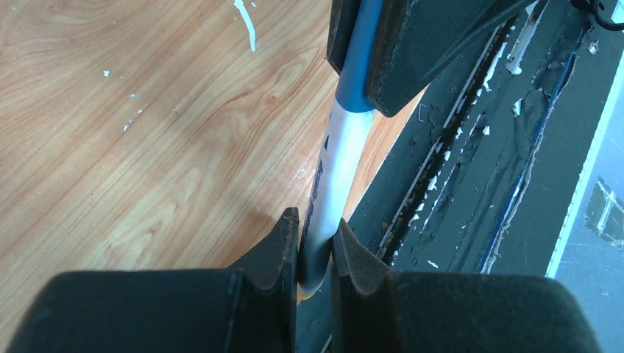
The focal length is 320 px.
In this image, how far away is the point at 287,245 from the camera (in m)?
0.098

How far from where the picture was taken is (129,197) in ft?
0.464

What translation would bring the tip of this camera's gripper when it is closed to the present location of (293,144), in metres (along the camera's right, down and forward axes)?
(-0.012, -0.038, 0.023)

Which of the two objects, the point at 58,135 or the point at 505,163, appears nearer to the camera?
the point at 58,135

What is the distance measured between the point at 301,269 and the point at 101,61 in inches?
5.08

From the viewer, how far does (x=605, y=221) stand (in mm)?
260

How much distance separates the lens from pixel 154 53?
0.495 ft

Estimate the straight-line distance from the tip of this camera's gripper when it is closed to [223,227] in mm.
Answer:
46

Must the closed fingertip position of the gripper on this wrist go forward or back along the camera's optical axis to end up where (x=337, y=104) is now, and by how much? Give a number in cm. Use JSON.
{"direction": "back", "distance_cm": 6.4}

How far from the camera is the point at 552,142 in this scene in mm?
246

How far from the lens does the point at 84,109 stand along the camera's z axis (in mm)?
139

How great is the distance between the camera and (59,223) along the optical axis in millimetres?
131

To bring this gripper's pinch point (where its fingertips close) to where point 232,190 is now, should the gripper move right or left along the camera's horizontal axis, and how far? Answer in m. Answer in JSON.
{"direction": "left", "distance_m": 0.042}

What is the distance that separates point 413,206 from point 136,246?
15.3 centimetres

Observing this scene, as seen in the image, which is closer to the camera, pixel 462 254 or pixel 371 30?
pixel 371 30

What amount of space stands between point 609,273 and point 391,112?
0.958ft

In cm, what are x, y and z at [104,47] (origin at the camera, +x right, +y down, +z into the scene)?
(-9.7, -6.1, 14.4)

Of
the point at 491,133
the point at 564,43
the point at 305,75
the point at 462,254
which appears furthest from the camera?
the point at 564,43

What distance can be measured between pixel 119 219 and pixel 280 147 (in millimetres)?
82

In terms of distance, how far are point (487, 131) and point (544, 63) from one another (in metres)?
0.093

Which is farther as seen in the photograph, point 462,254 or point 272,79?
point 462,254

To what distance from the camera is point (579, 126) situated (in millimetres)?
261

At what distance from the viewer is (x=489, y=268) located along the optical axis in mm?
210

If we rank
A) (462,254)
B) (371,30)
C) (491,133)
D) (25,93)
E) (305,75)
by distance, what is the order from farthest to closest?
(491,133) → (462,254) → (305,75) → (25,93) → (371,30)

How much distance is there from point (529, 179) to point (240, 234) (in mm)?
210

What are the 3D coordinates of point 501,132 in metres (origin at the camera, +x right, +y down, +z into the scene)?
(0.134, -0.035, 0.231)

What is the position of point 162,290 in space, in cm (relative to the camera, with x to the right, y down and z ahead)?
(-1.6, 1.2, 3.3)
